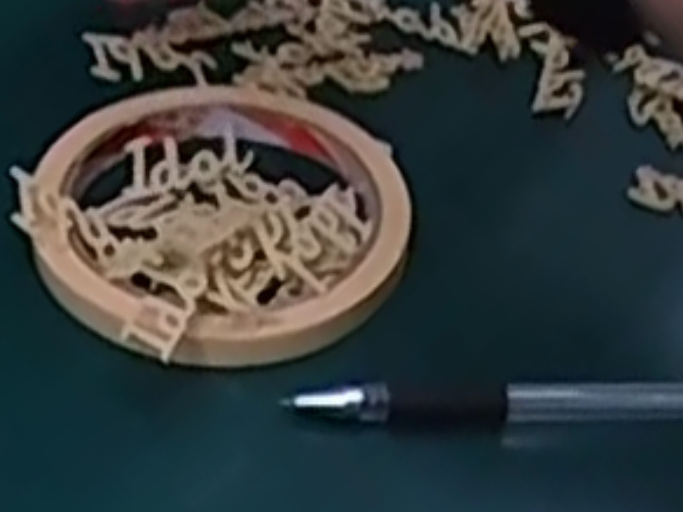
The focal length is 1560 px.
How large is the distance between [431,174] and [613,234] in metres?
0.055

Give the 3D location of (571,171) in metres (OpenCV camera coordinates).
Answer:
(0.066, -0.024, 0.445)

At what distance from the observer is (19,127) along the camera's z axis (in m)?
0.448

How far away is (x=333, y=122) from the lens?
1.416 feet

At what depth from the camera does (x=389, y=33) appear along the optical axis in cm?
48.1

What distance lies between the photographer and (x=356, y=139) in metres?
0.429

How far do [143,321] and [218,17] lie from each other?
13.5 cm

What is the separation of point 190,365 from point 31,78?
120 millimetres

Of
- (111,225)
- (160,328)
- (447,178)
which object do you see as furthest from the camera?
(447,178)

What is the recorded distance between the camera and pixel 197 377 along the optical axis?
0.373 m

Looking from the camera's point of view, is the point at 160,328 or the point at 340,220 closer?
the point at 160,328

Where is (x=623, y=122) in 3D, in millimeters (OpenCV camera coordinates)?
(82, -39, 454)

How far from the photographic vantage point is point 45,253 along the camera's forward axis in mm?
391

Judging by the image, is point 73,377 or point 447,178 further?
point 447,178

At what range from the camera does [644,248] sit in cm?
43.0

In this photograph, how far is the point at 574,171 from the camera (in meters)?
0.445

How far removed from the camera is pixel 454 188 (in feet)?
1.458

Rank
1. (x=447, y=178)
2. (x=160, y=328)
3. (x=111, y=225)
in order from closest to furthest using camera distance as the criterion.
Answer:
(x=160, y=328) → (x=111, y=225) → (x=447, y=178)

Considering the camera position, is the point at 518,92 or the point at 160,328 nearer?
the point at 160,328

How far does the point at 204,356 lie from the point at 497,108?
5.20 inches

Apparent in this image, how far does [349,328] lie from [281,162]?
65 millimetres

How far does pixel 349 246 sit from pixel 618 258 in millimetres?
81

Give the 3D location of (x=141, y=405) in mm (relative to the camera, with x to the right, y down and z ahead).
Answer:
(-46, 35, 365)
